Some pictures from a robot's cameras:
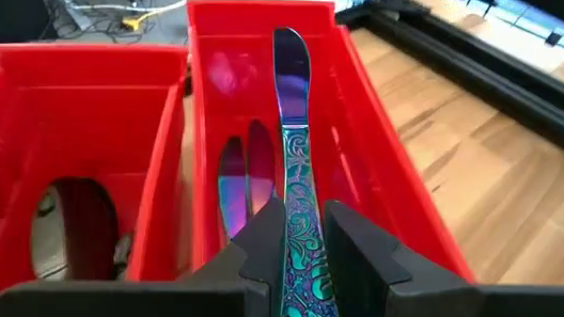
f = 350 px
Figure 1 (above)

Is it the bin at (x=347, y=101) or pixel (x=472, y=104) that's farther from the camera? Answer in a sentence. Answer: That's pixel (x=472, y=104).
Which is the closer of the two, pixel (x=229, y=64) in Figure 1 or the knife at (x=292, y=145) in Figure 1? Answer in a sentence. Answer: The knife at (x=292, y=145) in Figure 1 is nearer.
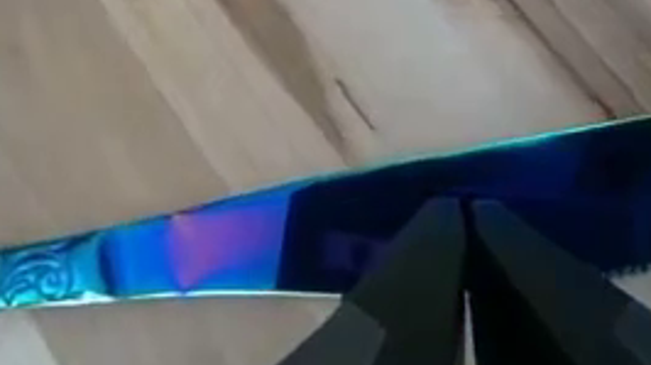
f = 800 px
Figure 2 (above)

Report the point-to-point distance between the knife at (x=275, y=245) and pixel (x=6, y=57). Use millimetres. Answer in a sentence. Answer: I get 63 millimeters.
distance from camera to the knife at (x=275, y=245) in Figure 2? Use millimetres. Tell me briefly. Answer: Maybe 120 millimeters.
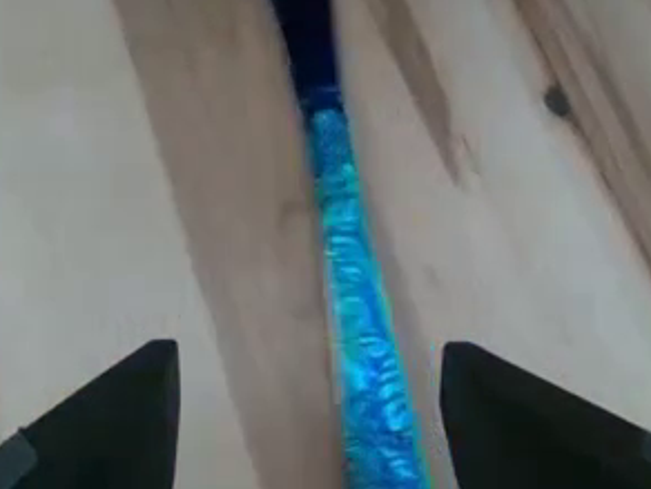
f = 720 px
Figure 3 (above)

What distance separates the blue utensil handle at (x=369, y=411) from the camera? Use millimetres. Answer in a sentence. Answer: I'd estimate 148 millimeters.
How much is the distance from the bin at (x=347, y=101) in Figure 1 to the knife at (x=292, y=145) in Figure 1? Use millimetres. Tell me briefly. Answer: Estimated: 91 millimeters.
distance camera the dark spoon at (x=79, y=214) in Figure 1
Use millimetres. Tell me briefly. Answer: 190 millimeters from the camera.
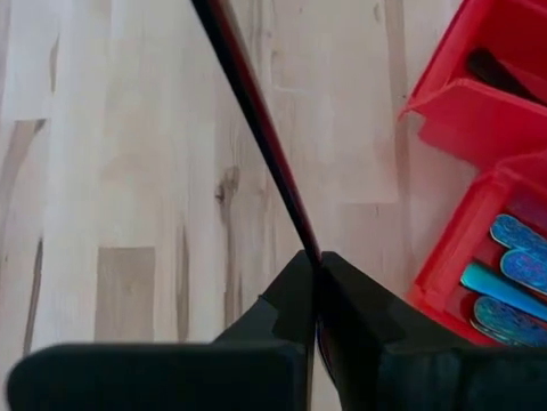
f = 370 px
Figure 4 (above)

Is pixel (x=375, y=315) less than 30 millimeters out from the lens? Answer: No.
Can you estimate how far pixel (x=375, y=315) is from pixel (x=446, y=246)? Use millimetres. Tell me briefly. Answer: Around 166 millimeters.
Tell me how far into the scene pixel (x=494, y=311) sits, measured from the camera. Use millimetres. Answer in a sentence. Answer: That's 233 millimeters.
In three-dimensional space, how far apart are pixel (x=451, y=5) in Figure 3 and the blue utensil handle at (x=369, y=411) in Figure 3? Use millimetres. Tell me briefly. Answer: Roughly 102 millimeters.
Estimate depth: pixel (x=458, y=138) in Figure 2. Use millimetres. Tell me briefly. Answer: 113 millimeters.
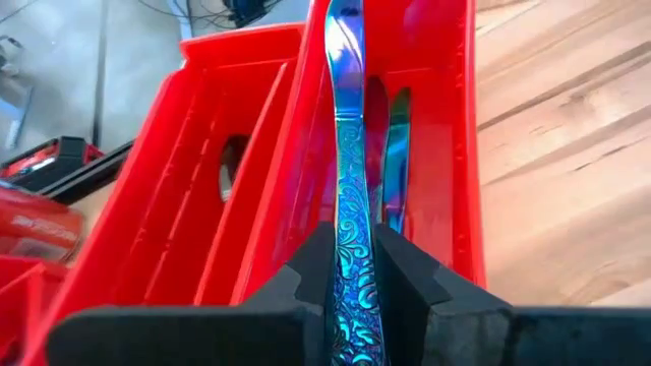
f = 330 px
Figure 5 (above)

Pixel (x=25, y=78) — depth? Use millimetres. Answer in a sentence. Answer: I'd say 2794 millimeters.
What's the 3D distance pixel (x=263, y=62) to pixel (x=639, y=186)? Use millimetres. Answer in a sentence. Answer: My estimate is 255 millimeters.
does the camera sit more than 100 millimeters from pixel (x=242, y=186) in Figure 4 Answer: Yes.
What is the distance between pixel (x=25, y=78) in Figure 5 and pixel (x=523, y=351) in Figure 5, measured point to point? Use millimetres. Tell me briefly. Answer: roughly 3863 millimeters
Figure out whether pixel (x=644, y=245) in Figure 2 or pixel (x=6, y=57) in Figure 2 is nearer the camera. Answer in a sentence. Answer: Pretty sure it's pixel (x=644, y=245) in Figure 2.
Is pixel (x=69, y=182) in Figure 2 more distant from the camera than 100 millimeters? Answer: Yes.
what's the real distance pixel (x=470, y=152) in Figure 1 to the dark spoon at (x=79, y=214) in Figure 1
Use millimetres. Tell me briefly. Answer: 315 millimeters
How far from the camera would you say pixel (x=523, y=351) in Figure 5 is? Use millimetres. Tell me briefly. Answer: 37 millimeters, roughly.
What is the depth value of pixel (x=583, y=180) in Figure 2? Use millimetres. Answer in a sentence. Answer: It's roughly 102 millimeters from the lens.
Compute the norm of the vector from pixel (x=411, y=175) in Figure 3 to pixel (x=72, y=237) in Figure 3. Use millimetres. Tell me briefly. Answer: About 78 millimeters.
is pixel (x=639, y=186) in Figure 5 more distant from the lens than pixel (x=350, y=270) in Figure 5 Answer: Yes.
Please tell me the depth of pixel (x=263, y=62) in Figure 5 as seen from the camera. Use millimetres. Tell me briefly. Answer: Approximately 239 millimeters.
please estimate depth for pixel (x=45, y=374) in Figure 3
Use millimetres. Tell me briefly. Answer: 149 millimeters from the camera.
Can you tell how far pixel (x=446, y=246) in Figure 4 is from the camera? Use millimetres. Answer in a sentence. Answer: Its depth is about 211 millimeters.
